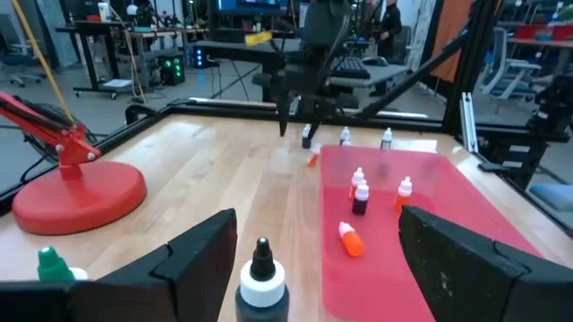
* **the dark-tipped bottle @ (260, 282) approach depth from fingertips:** 4.4 cm
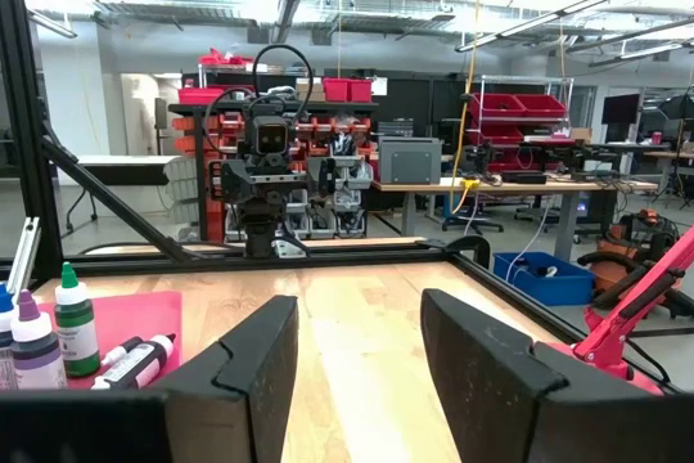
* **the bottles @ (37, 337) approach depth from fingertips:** 19.6 cm
